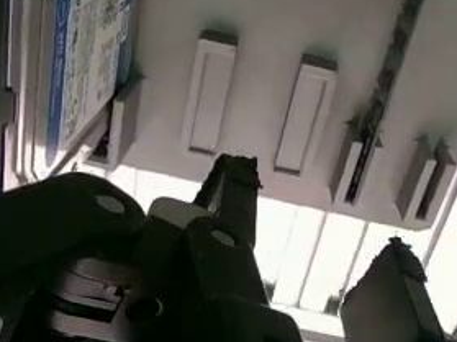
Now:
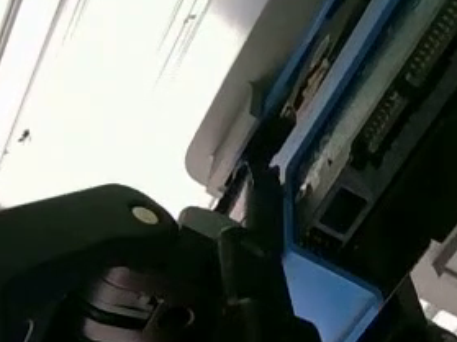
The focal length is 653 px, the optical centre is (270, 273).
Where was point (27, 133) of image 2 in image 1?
out of view
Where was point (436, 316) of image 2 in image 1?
[300, 214]
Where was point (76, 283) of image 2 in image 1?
on the gripper
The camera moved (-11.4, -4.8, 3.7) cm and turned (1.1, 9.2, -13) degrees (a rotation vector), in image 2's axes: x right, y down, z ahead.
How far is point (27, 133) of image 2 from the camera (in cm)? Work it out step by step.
In image 1: out of view, so can't triangulate
Depth ≈ 27.0 cm
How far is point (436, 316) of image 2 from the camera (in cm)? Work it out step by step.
In image 1: (300, 214)
Lens distortion: small
Without the rotation = (300, 214) rotated by (-1.1, -9.2, 13) degrees = (207, 223)
Shift in x = 207 - 436 = -229 px
Pixels from centre = 207 - 270 = -63 px
Depth = (focal length · move right - pixels from centre · move ahead) / shift = (653 · (-11.4) - (-63) · 3.7) / (-229) = (-7444.2 - (-233.1)) / (-229) = -7211.1 / (-229) = 31.5 cm
